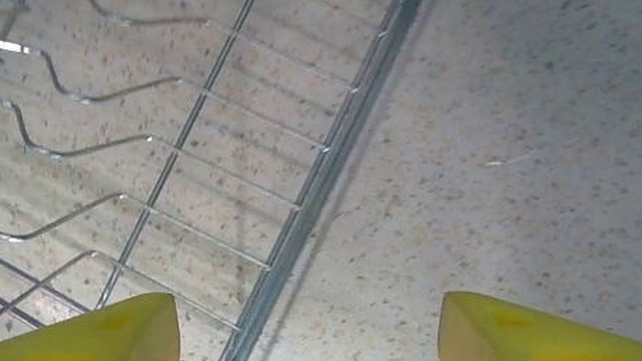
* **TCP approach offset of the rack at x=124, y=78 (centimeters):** 20.4
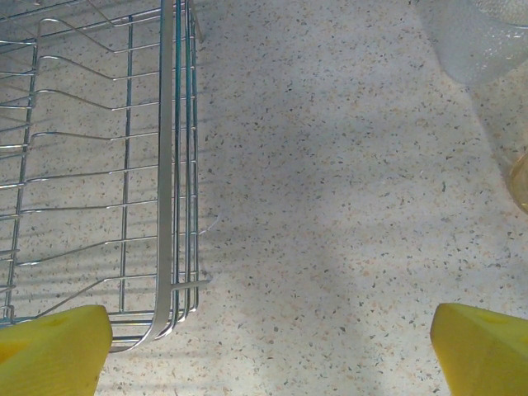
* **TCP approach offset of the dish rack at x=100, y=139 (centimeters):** 24.6
